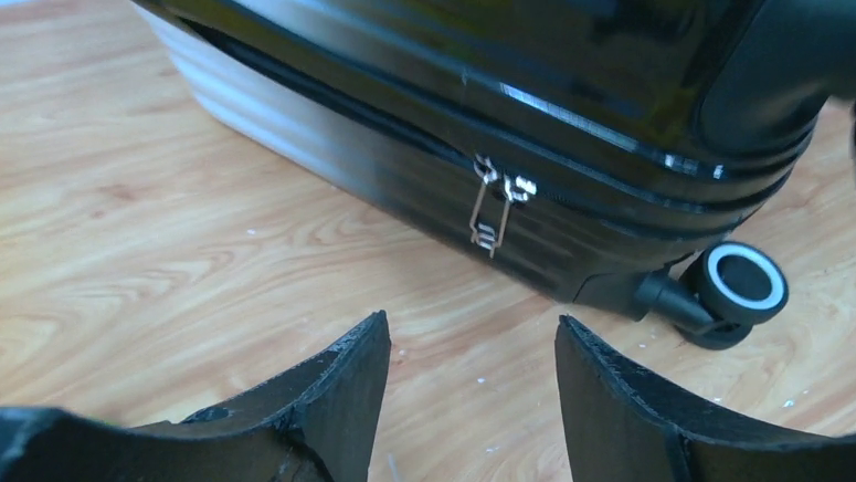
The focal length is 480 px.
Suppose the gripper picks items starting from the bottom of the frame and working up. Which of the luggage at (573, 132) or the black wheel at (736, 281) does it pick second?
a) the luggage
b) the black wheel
a
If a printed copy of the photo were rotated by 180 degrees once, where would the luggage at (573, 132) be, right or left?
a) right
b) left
b
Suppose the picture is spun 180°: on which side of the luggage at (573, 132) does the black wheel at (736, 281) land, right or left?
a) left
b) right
a
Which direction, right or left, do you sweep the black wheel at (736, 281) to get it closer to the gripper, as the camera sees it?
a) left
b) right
a
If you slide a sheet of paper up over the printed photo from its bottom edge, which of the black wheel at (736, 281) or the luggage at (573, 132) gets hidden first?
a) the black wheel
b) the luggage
a
